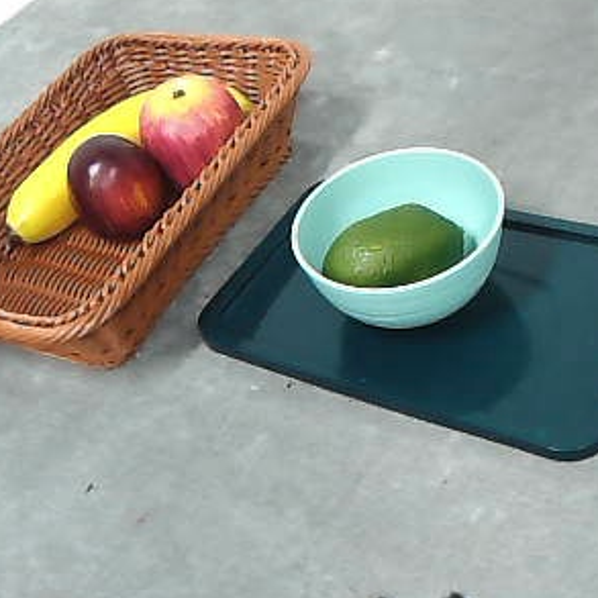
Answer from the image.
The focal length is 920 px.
Estimate the red-orange peach-like fruit at column 188, row 121's real width, not how big it looks in the image. Report lengths in inches. A rough figure will do. Reply in plain English.

The red-orange peach-like fruit at column 188, row 121: about 2 inches.

In this picture, how far from the camera is the dark red-purple fruit at column 117, row 184? Report lengths in inches. A rough figure will do. Reply in plain English.

Approximately 22 inches.

Depth check: which is nearer the camera, the banana at column 54, row 188 or the dark tray at column 562, row 339? Reply in plain English.

The dark tray is nearer the lens.

How wide is the teal bowl at column 450, row 188, so I know how far to open the claw? Report lengths in inches. A rough figure will do. Reply in plain English.

The teal bowl at column 450, row 188: about 5 inches.

